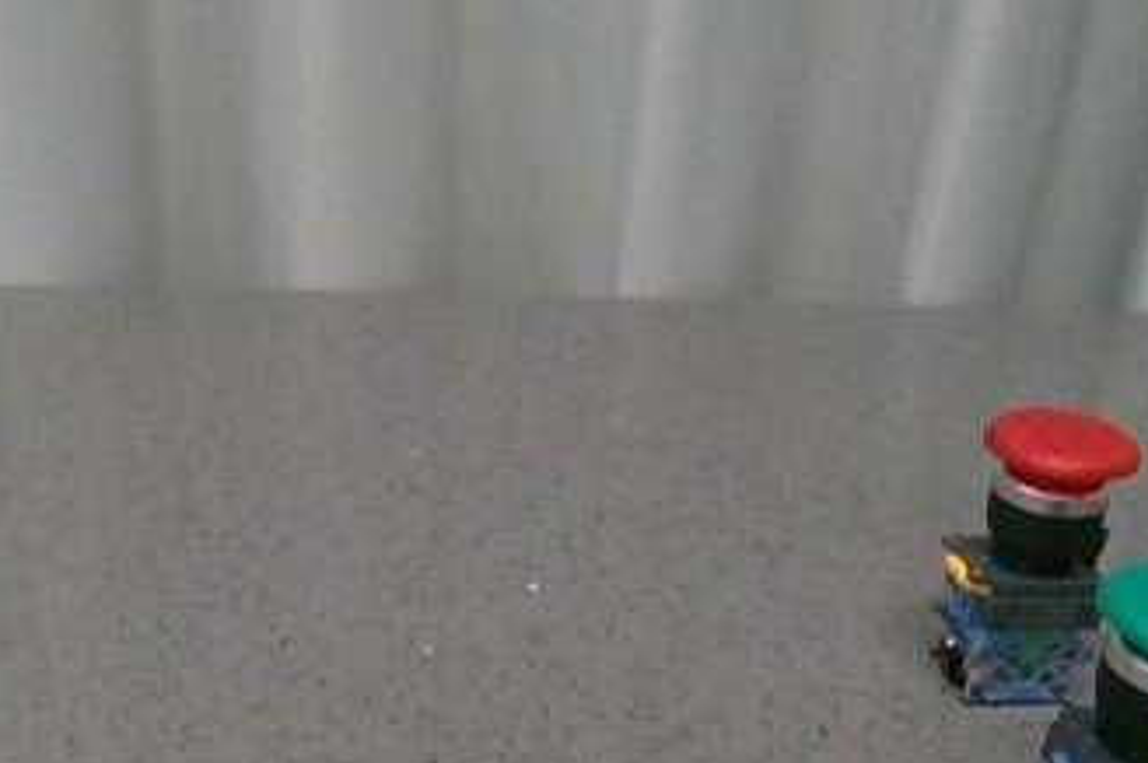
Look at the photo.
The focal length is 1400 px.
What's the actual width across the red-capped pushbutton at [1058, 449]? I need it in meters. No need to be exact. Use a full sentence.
The true width of the red-capped pushbutton at [1058, 449] is 0.04 meters.

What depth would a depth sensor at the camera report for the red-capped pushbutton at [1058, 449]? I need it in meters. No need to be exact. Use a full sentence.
From the viewpoint of this photo, the red-capped pushbutton at [1058, 449] is 0.35 meters away.

